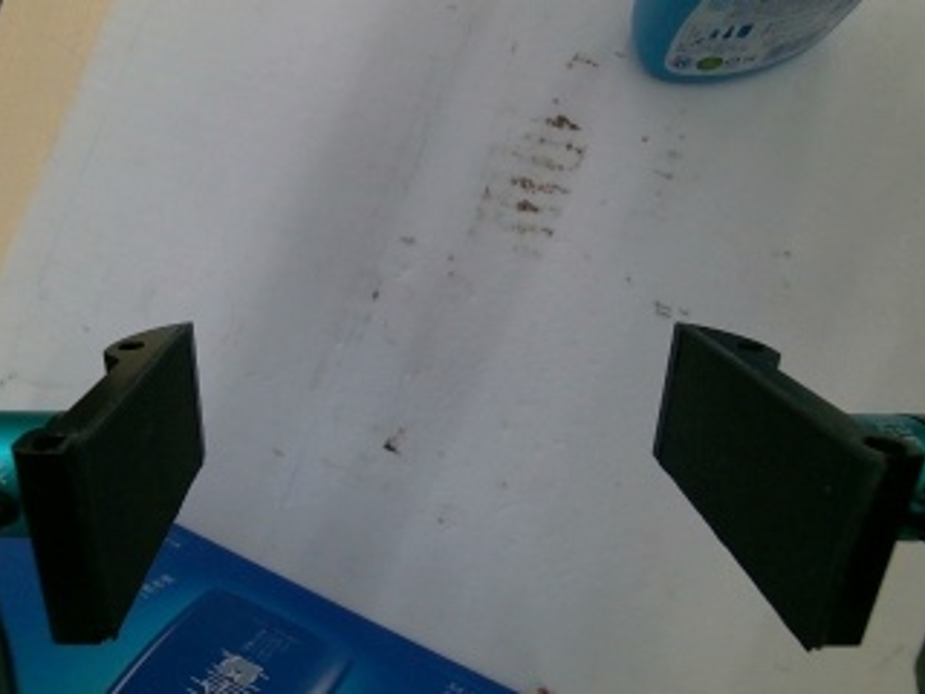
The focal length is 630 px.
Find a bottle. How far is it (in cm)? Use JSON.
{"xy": [706, 39], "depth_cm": 26.3}
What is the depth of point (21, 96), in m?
0.383
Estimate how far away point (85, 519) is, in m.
0.070
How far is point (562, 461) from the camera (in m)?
0.295
